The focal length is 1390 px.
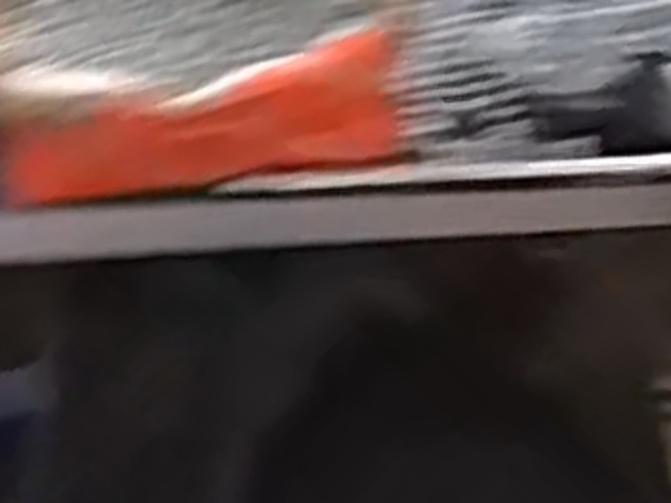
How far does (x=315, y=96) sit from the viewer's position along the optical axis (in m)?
0.465

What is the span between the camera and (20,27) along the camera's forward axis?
51.0cm

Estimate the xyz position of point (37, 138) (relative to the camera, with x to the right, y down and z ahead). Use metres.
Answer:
(-0.100, -0.038, 0.461)

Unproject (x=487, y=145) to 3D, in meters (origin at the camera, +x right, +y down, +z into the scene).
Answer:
(0.056, -0.039, 0.514)

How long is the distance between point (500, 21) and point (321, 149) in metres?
0.095

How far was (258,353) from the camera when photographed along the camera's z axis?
0.909 metres

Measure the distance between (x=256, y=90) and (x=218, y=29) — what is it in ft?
0.320

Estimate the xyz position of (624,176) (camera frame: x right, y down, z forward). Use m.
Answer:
(0.103, -0.027, 0.503)

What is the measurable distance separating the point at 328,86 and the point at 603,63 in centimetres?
12.3

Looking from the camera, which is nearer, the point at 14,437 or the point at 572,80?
the point at 572,80

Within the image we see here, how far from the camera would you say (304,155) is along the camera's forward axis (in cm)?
49.6

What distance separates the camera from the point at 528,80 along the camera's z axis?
52.4 cm

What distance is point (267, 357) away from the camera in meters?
0.909

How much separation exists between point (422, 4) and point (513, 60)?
40 millimetres

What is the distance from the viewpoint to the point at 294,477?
598 millimetres

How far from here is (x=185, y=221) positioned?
52.7cm

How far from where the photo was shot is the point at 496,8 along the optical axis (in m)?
0.537

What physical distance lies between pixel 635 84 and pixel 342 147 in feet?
0.384

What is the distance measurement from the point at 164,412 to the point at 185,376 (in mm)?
29
